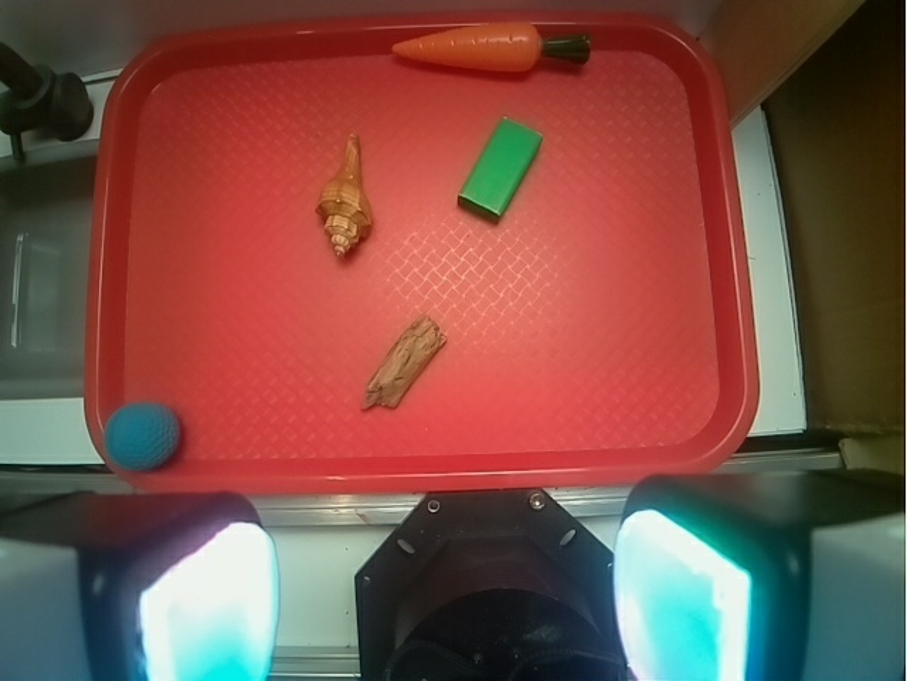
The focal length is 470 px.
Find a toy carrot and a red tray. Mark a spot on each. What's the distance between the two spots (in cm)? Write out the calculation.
Toy carrot: pixel (479, 50), depth ≈ 29.7 cm
Red tray: pixel (714, 213), depth ≈ 28.8 cm
Offset across the image ≈ 18.5 cm
Depth offset = 29.7 − 28.8 = 0.9 cm
Total distance = √(offset across the image² + depth offset²) = √(18.5² + 0.9²) = 18.5 cm
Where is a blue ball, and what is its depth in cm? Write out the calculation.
Location: (143, 434)
Opposite edges: (105, 437), (180, 437)
Apparent size = 180 − 105 = 75 px
Physical size ≈ 4.4 cm
Distance = focal length × physical size / apparent size = 470 × 4.4 / 75 = 27.6 cm
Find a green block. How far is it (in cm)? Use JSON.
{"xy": [500, 170], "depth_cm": 28.8}
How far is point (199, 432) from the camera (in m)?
0.293
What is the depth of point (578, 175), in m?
0.299
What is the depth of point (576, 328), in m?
0.290
